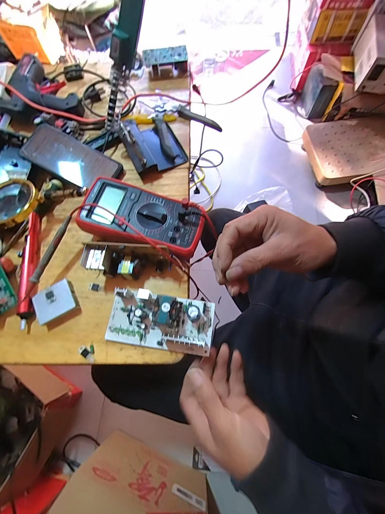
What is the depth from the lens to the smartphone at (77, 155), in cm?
40.2
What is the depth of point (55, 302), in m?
0.324
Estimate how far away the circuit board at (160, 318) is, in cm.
30.5
